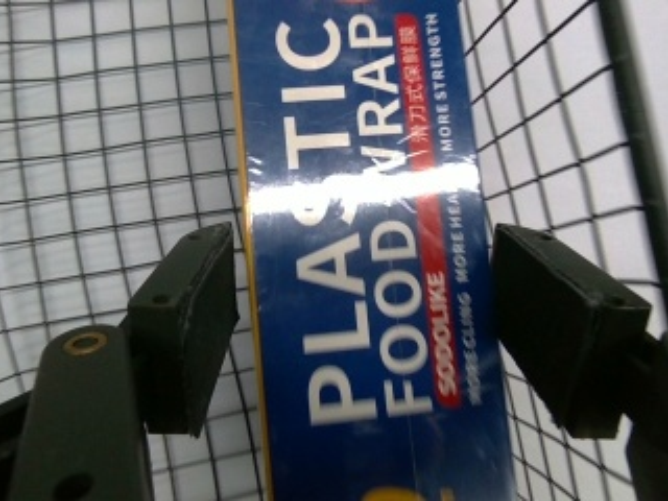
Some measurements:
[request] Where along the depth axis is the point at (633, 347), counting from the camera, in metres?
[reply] Approx. 0.07 m
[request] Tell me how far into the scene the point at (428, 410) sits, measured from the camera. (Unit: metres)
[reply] Approx. 0.09 m
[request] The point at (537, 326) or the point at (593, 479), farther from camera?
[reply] The point at (593, 479)
